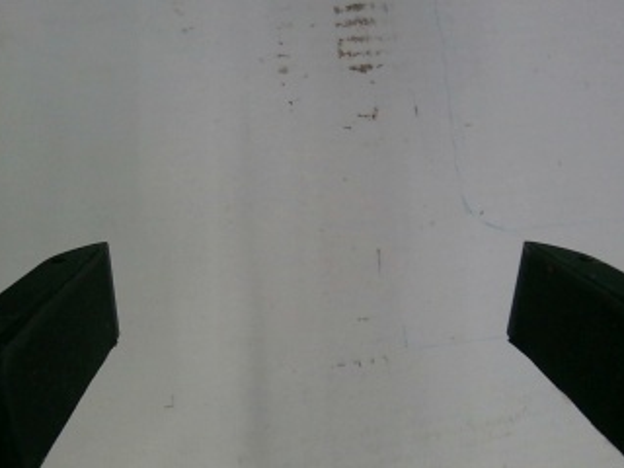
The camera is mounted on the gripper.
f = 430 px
Camera-to-point at (433, 207) range?
11.6 inches
dist the point at (554, 414) to the point at (104, 336)?
12.3 inches
How much is the distance from the point at (433, 207) to the point at (92, 433)?
10.0 inches
